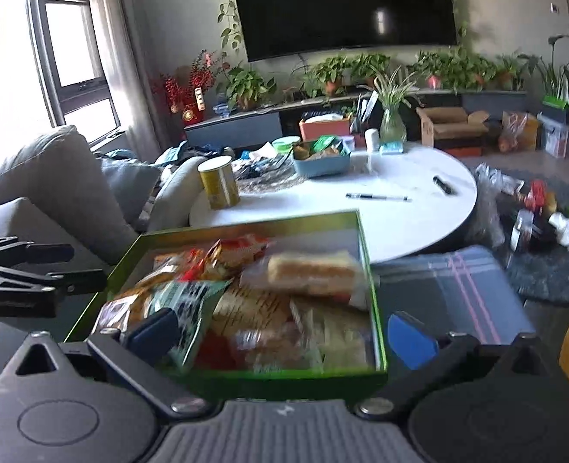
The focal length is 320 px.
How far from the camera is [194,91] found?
208.9 cm

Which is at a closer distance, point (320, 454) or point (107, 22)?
point (320, 454)

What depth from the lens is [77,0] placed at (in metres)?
1.37

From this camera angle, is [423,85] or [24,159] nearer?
[24,159]

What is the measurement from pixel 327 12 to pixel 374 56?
45.7cm

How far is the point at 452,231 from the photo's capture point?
55.4 centimetres

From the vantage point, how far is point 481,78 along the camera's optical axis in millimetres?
1827

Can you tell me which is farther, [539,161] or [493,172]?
[539,161]

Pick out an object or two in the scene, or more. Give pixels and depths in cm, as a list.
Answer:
- round white table (410, 216): 62.3 cm
- shallow green-rimmed rectangular box (379, 329): 20.5 cm
- black pen (375, 197): 71.5 cm
- yellow can (219, 181): 78.4 cm
- teal packet (185, 307): 22.6 cm

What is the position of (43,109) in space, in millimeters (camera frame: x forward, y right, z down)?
(1311, -1339, -680)

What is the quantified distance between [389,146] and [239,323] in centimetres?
87.5

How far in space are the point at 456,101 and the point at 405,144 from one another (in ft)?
4.67

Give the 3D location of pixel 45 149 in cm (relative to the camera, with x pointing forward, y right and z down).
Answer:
(37.2, -36.0, -12.4)

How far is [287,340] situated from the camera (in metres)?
0.24

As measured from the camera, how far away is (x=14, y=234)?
1.023 feet

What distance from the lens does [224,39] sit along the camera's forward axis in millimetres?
1987

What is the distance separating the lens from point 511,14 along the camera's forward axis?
1680 millimetres

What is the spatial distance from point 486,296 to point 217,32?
2368 mm
